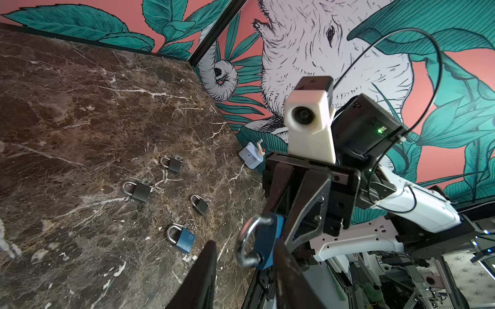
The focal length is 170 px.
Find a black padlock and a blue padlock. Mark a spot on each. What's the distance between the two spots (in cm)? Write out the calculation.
Black padlock: pixel (200, 205), depth ~ 44.2 cm
Blue padlock: pixel (184, 243), depth ~ 36.5 cm
Offset in the image plane ~ 5.5 cm
Depth offset = 44.2 - 36.5 = 7.7 cm
Straight-line distance = sqrt(offset in the image plane**2 + depth offset**2) = sqrt(5.5**2 + 7.7**2) = 9.5 cm
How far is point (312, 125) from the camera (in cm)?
15.5
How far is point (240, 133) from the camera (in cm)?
83.1
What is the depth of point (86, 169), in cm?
31.1
